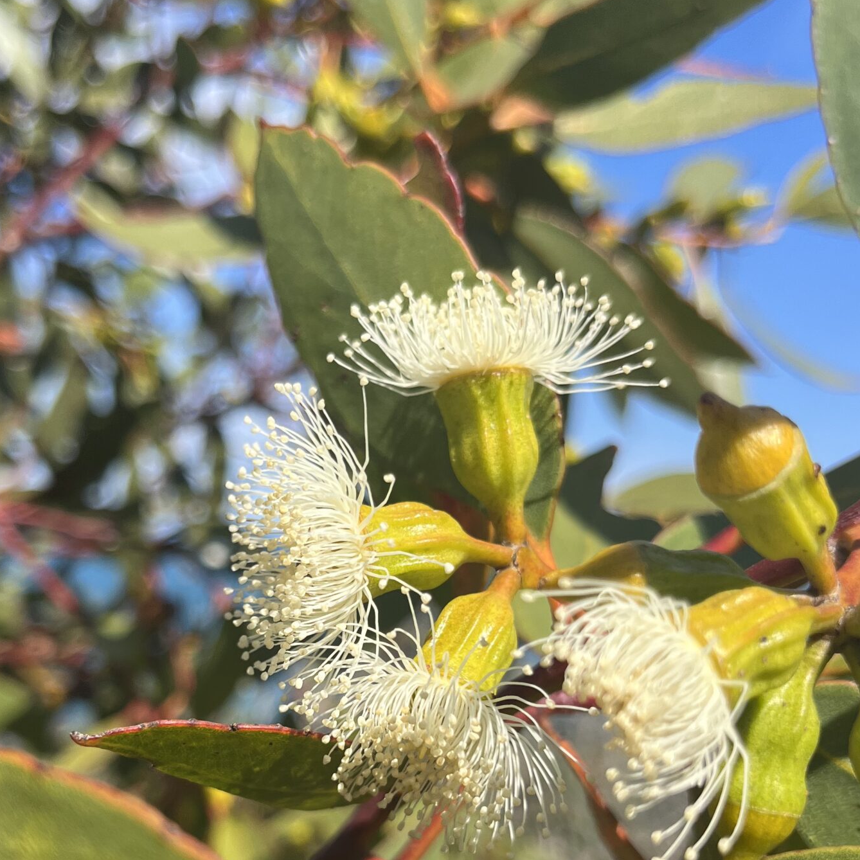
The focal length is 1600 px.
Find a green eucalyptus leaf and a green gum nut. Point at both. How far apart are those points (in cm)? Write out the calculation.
Green eucalyptus leaf: pixel (231, 759), depth ≈ 13.5 cm
Green gum nut: pixel (774, 767), depth ≈ 13.1 cm
Difference in the image plane ≈ 4.5 cm
Depth difference = 13.5 - 13.1 = 0.4 cm
Distance = √(difference in the image plane² + depth difference²) = √(4.5² + 0.4²) = 4.5 cm
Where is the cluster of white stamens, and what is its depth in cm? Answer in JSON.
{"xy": [495, 338], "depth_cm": 15.2}
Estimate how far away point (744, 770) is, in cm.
13.1
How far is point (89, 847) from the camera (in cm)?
10.0
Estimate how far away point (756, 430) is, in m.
0.14
